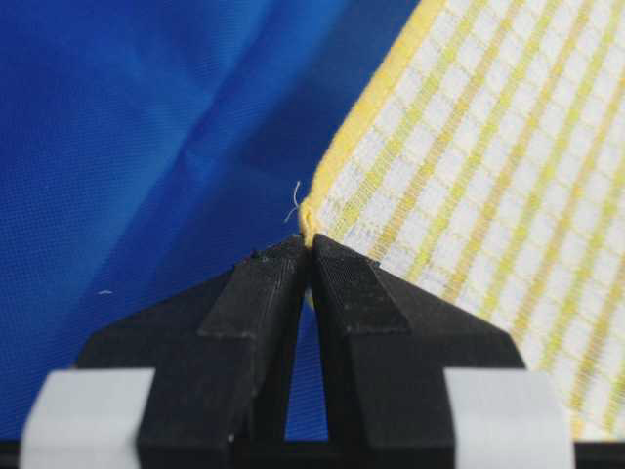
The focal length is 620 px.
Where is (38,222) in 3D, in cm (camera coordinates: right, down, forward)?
(-9.2, -0.3, 21.7)

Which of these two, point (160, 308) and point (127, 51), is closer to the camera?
point (160, 308)

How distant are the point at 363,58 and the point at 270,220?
0.243 feet

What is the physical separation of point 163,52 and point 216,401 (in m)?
0.191

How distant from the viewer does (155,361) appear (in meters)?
0.084

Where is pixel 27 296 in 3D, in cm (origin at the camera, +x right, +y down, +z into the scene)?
(-9.2, 2.2, 20.8)

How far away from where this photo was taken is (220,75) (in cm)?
23.7

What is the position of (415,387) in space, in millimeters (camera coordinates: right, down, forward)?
(15, 21, 82)

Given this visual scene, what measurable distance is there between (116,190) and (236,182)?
4.3 centimetres

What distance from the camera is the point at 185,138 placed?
0.750 feet

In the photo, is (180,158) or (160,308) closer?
(160,308)

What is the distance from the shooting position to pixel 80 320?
20.7 centimetres

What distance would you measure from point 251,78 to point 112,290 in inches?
3.69

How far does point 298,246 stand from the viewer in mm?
150

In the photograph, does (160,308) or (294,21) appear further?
(294,21)

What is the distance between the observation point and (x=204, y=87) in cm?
23.6

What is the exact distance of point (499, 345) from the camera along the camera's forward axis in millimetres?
88

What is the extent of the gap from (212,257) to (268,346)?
123mm

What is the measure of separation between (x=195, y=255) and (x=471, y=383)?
15.0cm

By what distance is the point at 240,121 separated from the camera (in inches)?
9.05

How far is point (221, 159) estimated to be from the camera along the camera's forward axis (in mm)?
225
